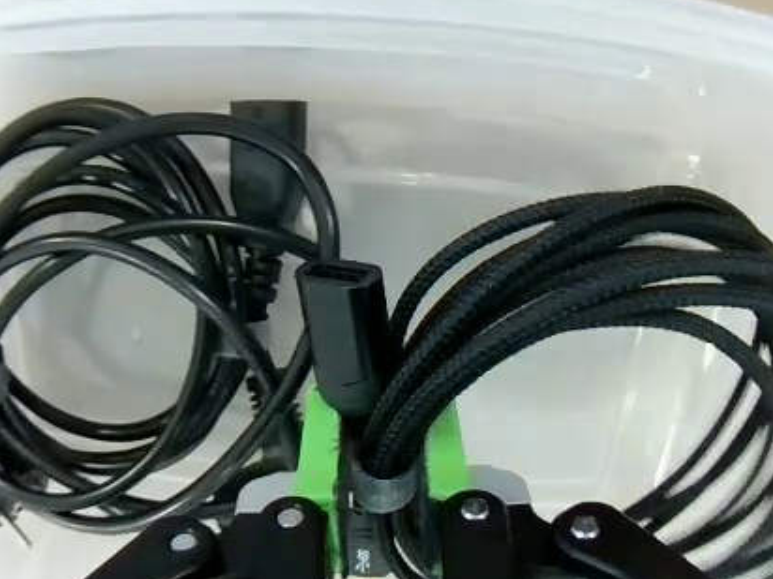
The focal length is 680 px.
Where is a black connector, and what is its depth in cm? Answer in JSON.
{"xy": [342, 293], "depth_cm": 12.4}
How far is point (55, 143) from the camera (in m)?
0.19
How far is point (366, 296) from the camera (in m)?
0.12
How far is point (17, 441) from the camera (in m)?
0.20
